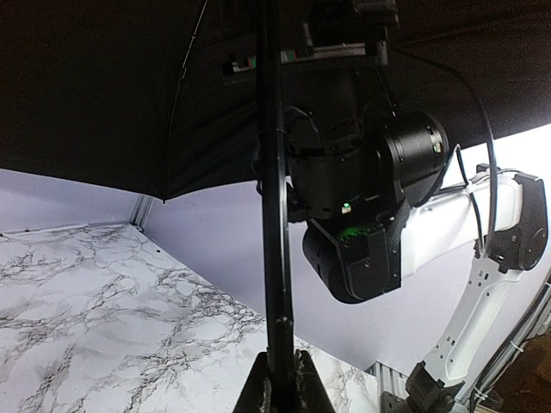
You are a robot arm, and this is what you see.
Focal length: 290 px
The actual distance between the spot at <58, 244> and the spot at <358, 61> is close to 57.3 centimeters.
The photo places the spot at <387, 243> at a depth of 19.2 centimeters.
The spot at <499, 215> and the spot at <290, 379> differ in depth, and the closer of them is the spot at <290, 379>.
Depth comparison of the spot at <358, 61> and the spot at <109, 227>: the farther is the spot at <109, 227>.
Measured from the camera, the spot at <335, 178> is 18.5 centimeters away.
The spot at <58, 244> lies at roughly 43.9 centimeters from the camera.
